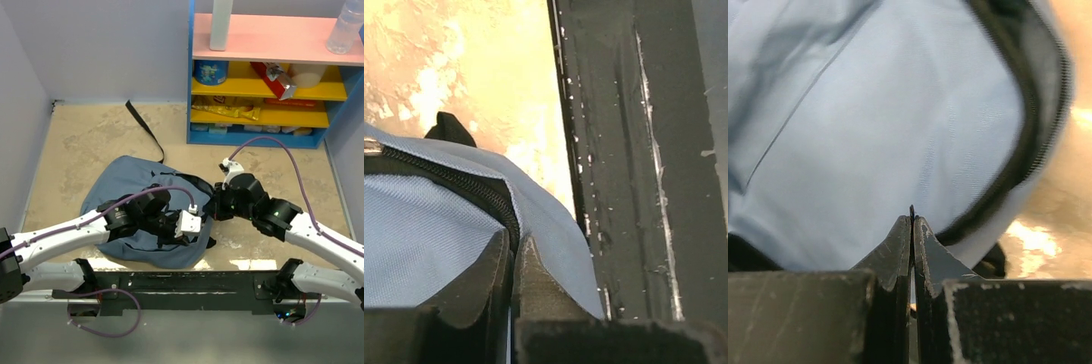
Give me the fingertip distance to the student bag at [376, 236]. Measure in centimeters.
=> 7.4 cm
Is the zipper at [421, 167] within 2.1 cm of the gripper's line of approach? (Y/N)
=> N
In the approach direction, what's the distance between the fingertips and the zipper at [421, 167]? Measure in centimeters.
=> 3.1 cm
